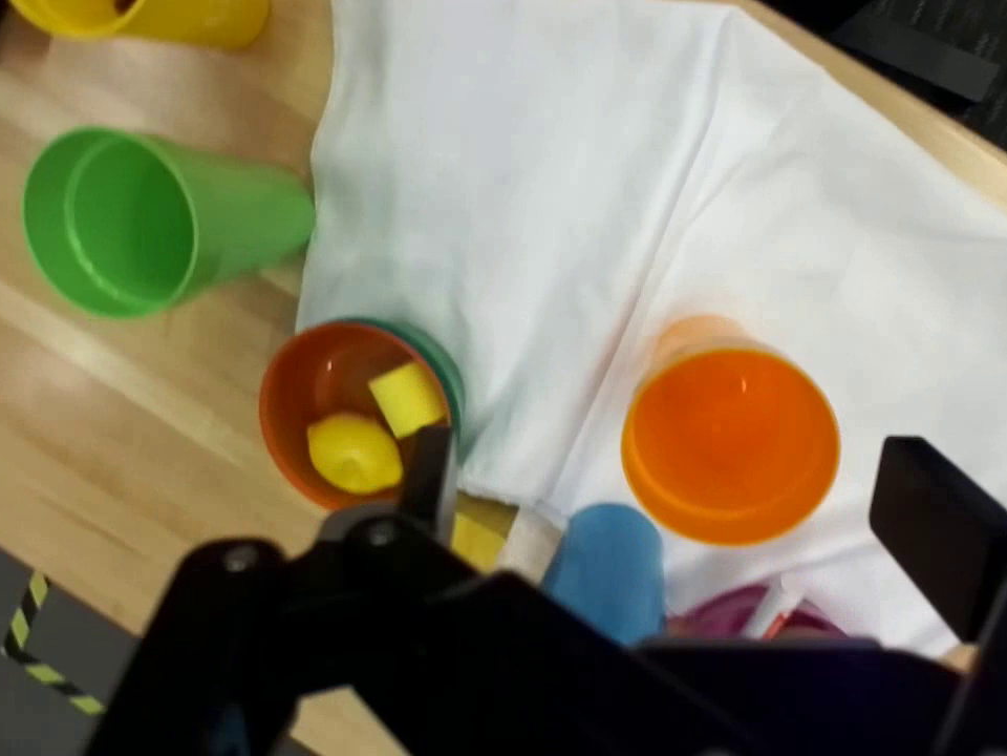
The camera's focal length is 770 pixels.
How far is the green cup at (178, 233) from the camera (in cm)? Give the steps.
Physical span ≈ 14.4 cm
Edges: (21, 208), (298, 253)
Span in pixels = √((298 − 21)² + (253 − 208)²) = 281 px
Distance = focal length × physical span ÷ span in pixels = 770 × 14.4 ÷ 281 = 39.5 cm
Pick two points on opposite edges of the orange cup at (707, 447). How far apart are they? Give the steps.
Physical span ≈ 8.8 cm
Edges: (622, 447), (838, 447)
Span in pixels = 838 − 622 = 216 px
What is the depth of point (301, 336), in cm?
43.2
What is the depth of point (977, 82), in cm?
130.7
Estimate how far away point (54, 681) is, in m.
1.965
